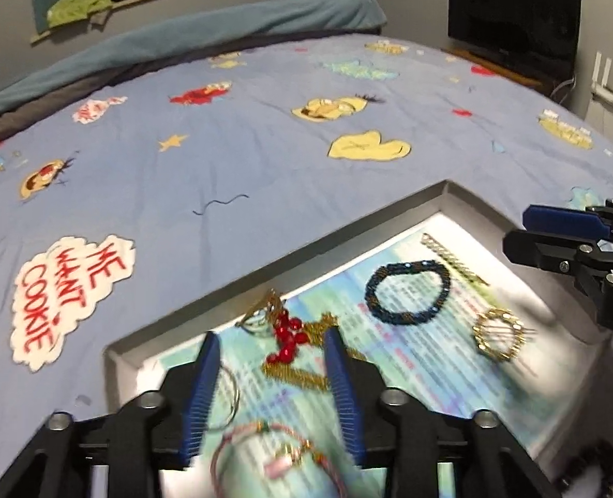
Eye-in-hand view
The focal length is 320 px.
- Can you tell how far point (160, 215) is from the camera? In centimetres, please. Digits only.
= 29.7
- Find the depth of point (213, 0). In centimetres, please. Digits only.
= 153.8
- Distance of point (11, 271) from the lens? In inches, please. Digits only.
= 9.6
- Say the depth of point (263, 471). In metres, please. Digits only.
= 0.141
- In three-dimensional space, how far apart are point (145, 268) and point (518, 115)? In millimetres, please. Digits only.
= 640
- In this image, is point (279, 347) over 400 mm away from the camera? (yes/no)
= No.
